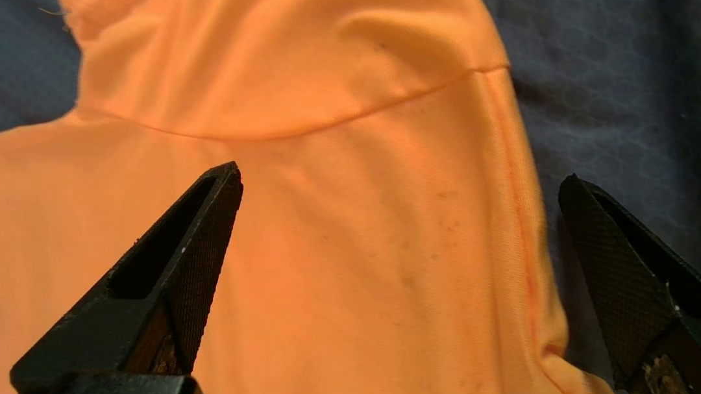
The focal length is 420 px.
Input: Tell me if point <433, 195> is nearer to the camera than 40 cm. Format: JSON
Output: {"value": true}
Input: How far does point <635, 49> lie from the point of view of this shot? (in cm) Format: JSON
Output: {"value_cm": 12.0}
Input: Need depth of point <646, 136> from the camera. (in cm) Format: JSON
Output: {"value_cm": 12.0}
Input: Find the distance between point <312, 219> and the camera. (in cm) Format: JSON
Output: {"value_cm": 16.6}
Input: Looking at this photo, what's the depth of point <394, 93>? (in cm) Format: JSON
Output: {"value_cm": 14.9}
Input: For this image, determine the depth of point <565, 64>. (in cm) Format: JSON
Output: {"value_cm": 12.9}
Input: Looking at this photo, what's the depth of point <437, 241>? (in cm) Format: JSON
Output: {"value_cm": 14.3}
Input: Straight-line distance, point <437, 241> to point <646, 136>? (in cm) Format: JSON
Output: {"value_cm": 7.1}
